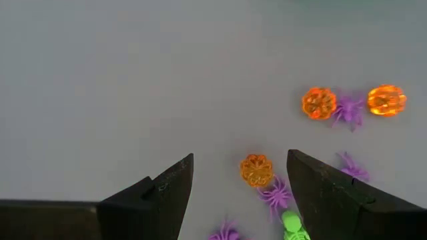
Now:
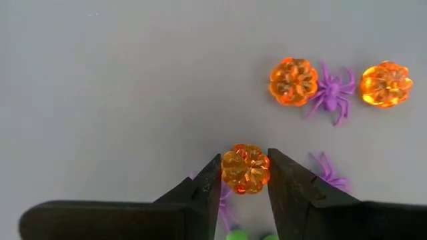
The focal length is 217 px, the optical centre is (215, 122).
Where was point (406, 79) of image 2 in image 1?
[401, 96]
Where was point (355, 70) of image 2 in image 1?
[363, 91]
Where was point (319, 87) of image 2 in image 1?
[338, 105]
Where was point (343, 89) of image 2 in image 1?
[355, 105]
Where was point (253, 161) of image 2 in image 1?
moved
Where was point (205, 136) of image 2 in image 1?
[261, 144]
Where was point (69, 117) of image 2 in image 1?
[172, 136]
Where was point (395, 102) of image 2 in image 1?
[394, 112]
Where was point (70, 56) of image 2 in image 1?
[172, 97]
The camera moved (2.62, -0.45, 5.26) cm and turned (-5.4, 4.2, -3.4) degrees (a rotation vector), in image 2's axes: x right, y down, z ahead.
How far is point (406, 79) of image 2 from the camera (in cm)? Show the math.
In image 1: (401, 96)
Lens distortion: small
With the camera's turn undone = (401, 96) rotated by (5.4, -4.2, 3.4) degrees = (379, 87)
Disparity in x = 379 − 406 = -27 px
Pixels from centre = 379 − 215 = 164 px
Depth = (focal length × move right − pixels from centre × move ahead) / disparity = (217 × 2.62 − 164 × 5.26) / (-27) = (568.54 − 862.64) / (-27) = -294.1 / (-27) = 10.9 cm
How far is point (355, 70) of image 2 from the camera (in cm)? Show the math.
In image 1: (363, 91)
Lens distortion: small
With the camera's turn undone = (363, 91) rotated by (5.4, -4.2, 3.4) degrees = (345, 80)
Disparity in x = 345 − 355 = -10 px
Pixels from centre = 345 − 215 = 130 px
Depth = (focal length × move right − pixels from centre × move ahead) / disparity = (217 × 2.62 − 130 × 5.26) / (-10) = (568.54 − 683.8) / (-10) = -115.26 / (-10) = 11.5 cm
